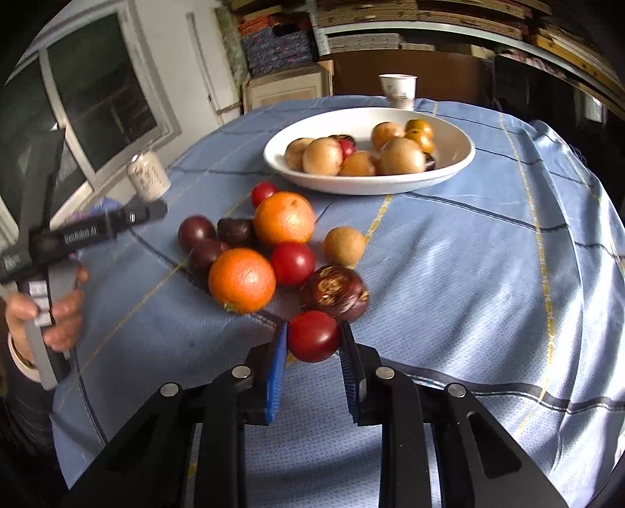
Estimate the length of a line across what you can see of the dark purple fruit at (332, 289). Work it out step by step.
Actual size: about 4.0 cm
Endpoints: (306, 282), (368, 300)
Apparent size = sqrt((368 - 306)^2 + (300 - 282)^2) = 65 px
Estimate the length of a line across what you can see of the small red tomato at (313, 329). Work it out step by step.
Actual size: about 2.6 cm
Endpoints: (313, 310), (313, 362)
Apparent size = 362 - 310 = 52 px
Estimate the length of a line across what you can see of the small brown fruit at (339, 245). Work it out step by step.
Actual size: about 3.0 cm
Endpoints: (323, 241), (364, 251)
Apparent size = sqrt((364 - 323)^2 + (251 - 241)^2) = 42 px
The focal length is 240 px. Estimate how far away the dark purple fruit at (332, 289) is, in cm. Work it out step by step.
Depth = focal length * actual size / apparent size = 240 * 4.0 / 65 = 14.8 cm
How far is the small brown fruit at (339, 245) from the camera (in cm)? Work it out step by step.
Depth = focal length * actual size / apparent size = 240 * 3.0 / 42 = 17.1 cm
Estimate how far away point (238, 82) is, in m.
1.270
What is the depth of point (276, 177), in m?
0.290
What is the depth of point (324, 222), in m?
0.213
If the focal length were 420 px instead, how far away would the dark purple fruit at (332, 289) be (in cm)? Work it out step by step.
Depth = focal length * actual size / apparent size = 420 * 4.0 / 65 = 25.8 cm
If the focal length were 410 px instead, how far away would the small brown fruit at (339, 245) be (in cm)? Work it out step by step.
Depth = focal length * actual size / apparent size = 410 * 3.0 / 42 = 29.3 cm
